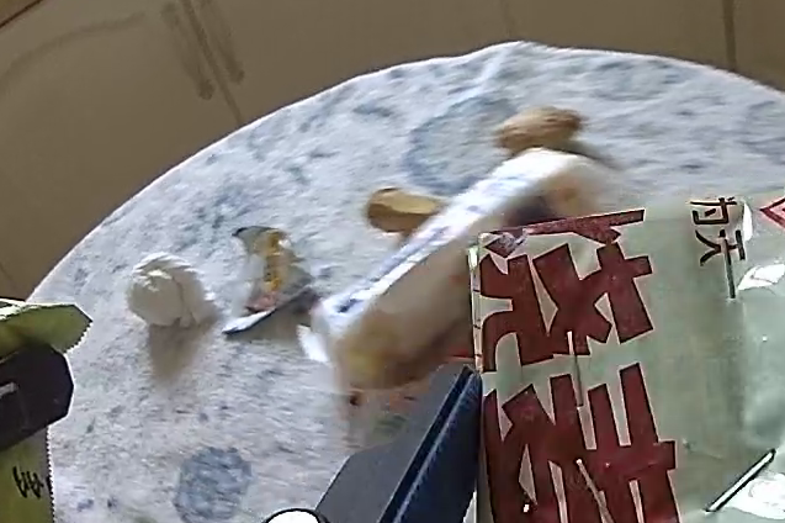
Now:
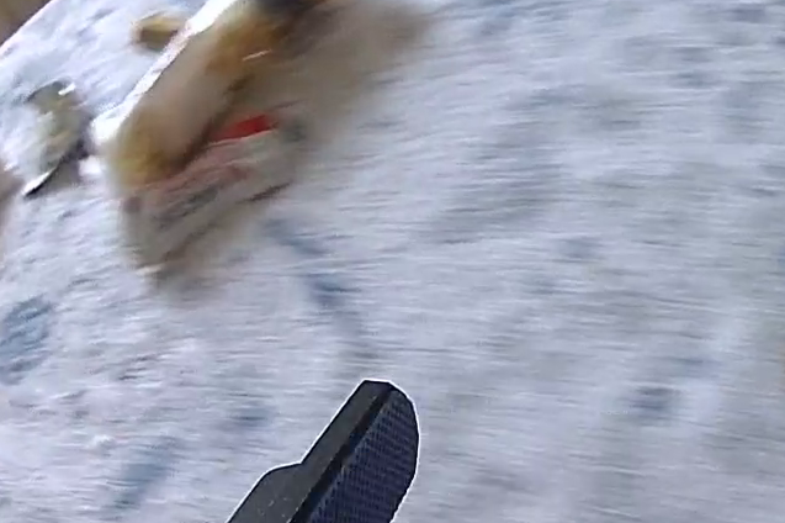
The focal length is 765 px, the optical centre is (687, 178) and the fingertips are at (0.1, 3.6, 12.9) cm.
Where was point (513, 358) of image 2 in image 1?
out of view
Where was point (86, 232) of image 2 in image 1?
[292, 400]
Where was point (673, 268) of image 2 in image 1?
out of view
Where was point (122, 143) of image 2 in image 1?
[352, 339]
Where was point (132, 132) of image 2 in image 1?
[364, 331]
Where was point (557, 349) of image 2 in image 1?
out of view
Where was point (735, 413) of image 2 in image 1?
out of view
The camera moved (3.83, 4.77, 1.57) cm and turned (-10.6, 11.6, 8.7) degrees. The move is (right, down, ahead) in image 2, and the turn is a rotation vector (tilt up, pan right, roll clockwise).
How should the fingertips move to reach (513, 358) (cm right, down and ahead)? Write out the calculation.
Match in image 1: out of view, so can't triangulate
Estimated depth: about 19.9 cm
Right of the camera: about -4.7 cm
Down from the camera: about 4.9 cm
From the fingertips = (right, down, depth) - fingertips = (-4.7, 4.9, 19.9) - (0.1, 3.6, 12.9) = (-4.8, 1.3, 7.0) cm
Between the fingers? no
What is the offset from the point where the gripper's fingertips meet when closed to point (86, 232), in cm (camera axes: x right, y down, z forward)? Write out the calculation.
Match in image 1: (292, 400)
Lens distortion: too large to triangulate
Estimated depth: about 23.5 cm
Right of the camera: about -24.0 cm
Down from the camera: about 2.2 cm
From the fingertips = (right, down, depth) - fingertips = (-24.0, 2.2, 23.5) - (0.1, 3.6, 12.9) = (-24.1, -1.4, 10.6) cm
Between the fingers? no
